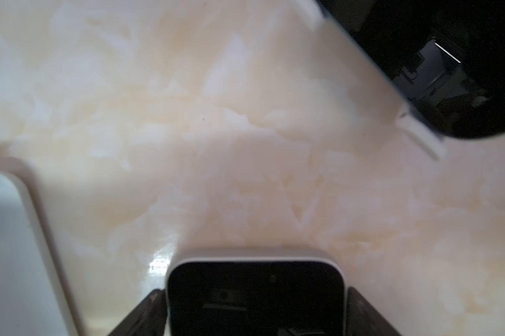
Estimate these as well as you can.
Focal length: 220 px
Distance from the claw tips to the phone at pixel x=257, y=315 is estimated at 7 mm.
